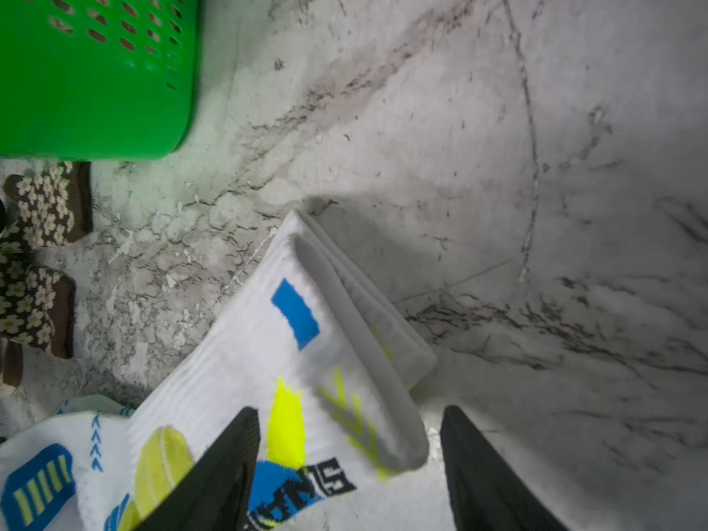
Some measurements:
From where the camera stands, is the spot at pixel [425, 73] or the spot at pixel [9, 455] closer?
spot at pixel [425, 73]

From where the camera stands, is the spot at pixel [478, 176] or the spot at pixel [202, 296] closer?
spot at pixel [478, 176]

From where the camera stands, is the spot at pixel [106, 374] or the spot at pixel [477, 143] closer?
spot at pixel [477, 143]

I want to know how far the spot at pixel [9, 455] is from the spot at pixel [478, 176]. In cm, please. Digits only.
34.4

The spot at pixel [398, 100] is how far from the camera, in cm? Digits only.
11.8

